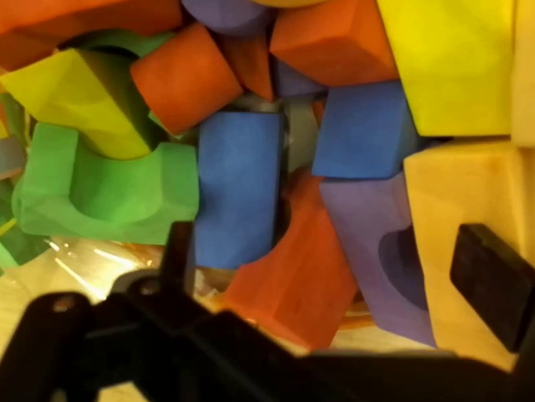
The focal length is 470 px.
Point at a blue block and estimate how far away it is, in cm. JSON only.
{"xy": [237, 190], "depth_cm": 20.3}
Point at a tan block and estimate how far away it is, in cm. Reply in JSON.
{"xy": [472, 188], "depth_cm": 15.1}
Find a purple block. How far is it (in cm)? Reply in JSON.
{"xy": [372, 247], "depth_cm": 18.8}
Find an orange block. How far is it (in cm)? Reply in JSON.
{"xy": [298, 276], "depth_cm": 19.2}
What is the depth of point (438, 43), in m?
0.146
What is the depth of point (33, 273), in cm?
29.6
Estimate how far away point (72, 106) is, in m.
0.204
